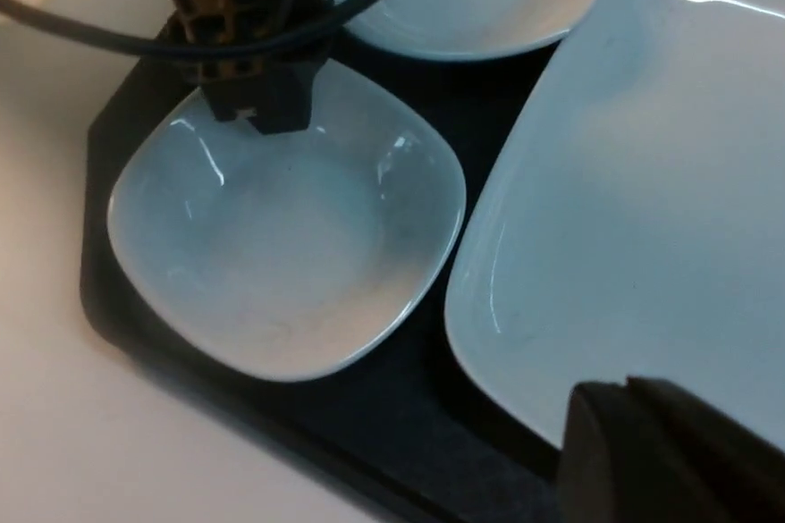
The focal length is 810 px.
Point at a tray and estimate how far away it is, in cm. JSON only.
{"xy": [387, 425], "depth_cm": 30.6}
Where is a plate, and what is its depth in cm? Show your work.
Position in the image: (284, 231)
Endpoints: (182, 337), (390, 95)
Size in pixels = √((390 − 182)² + (337 − 95)²) = 319 px
True size ≈ 12.7 cm
Distance = focal length × true size / size in pixels = 810 × 12.7 / 319 = 32.2 cm
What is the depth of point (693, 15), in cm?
35.7
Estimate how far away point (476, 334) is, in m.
0.313
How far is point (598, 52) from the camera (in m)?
0.353
